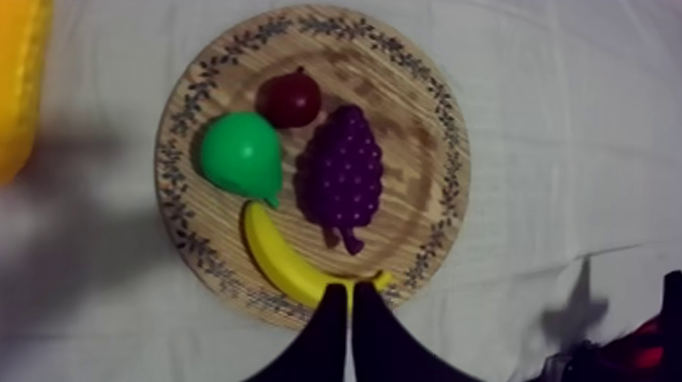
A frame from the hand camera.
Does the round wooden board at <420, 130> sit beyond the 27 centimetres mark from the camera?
Yes

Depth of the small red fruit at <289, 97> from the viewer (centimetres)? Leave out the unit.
35.3

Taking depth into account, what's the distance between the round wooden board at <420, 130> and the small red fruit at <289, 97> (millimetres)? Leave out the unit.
157

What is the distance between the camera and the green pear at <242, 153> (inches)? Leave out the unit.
12.7

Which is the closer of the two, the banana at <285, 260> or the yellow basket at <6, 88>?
yellow basket

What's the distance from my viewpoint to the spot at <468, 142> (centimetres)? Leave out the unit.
45.4

